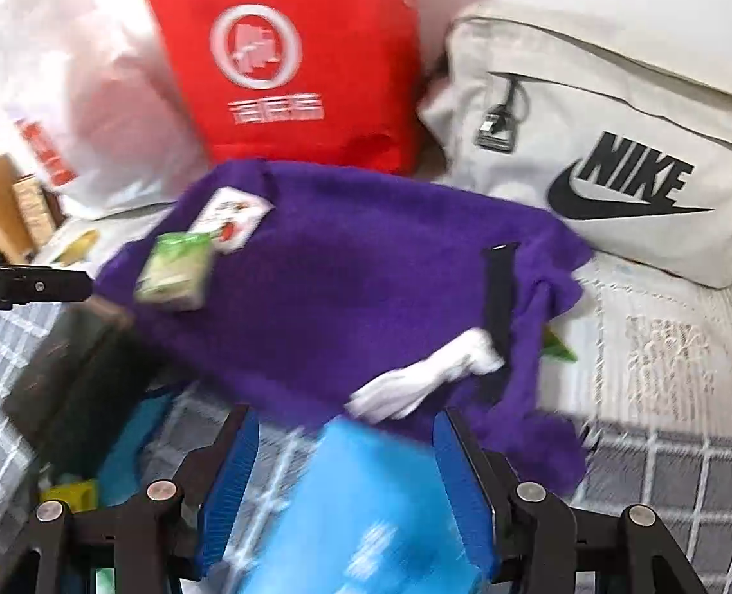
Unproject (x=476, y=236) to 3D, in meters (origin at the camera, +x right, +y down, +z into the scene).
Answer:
(0.089, -0.049, 0.307)

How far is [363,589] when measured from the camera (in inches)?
4.71

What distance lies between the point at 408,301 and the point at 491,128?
0.152 m

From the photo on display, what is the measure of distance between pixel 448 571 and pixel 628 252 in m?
0.277

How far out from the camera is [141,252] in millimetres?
316

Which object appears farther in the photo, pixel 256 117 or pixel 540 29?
pixel 256 117

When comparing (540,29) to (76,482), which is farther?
(540,29)

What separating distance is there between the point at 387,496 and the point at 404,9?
36.9 cm

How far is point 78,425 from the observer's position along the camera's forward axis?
20.0 cm

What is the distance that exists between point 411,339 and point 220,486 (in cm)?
19.2

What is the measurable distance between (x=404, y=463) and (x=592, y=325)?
0.591ft

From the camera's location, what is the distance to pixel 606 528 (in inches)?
2.53

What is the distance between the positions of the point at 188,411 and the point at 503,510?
230mm

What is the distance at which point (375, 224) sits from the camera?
0.339 metres

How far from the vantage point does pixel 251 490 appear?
0.206 metres

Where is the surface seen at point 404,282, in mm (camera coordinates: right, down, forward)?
(28, -11, 293)

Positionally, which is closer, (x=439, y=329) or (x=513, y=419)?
(x=513, y=419)

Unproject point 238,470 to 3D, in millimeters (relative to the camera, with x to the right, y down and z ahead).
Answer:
(-33, 45, 92)

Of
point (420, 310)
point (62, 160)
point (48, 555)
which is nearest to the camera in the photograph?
point (48, 555)

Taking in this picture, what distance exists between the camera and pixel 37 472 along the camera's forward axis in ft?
0.568

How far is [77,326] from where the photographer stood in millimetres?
227

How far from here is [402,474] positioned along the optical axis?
14.9cm

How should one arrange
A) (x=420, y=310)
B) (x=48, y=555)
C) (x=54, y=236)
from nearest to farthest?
(x=48, y=555), (x=420, y=310), (x=54, y=236)
